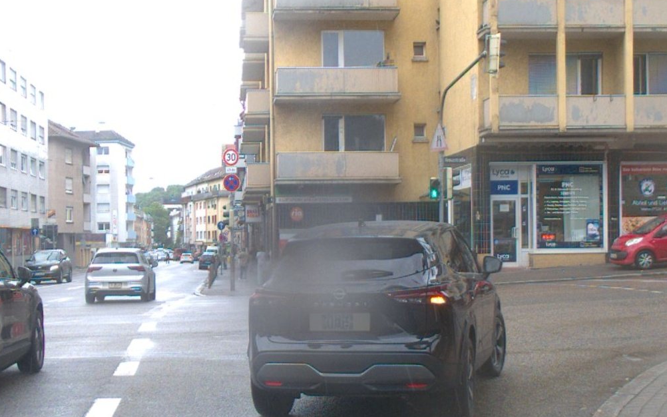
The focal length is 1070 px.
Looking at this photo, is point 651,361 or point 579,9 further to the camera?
point 579,9

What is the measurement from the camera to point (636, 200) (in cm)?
3990

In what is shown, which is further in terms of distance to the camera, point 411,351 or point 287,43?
point 287,43

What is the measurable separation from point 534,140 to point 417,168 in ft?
22.8

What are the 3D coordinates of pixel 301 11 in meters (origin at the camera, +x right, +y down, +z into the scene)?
(-1.16, -6.68, 38.48)

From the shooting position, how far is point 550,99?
3291 centimetres

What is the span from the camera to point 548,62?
34.2 m

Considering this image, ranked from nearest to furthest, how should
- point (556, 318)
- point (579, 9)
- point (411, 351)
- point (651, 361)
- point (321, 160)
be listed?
1. point (411, 351)
2. point (651, 361)
3. point (556, 318)
4. point (579, 9)
5. point (321, 160)

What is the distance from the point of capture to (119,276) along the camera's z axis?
2816cm

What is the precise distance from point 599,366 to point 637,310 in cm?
646

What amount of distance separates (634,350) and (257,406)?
22.1 ft

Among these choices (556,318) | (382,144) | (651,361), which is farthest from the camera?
(382,144)

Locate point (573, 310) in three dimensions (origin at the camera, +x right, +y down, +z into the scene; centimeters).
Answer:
(404, 164, 1845)

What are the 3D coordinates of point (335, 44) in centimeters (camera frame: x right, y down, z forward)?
(4, -635, 4413)

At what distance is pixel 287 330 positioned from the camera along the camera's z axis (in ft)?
26.9

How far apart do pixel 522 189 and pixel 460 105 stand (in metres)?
4.75

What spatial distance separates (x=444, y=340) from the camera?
8.04m

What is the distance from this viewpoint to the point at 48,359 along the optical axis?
535 inches

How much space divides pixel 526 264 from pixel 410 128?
7.66m

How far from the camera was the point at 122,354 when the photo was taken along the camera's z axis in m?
13.9

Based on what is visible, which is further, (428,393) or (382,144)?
(382,144)

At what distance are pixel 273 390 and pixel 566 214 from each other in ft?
90.7

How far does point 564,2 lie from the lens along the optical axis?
33026mm
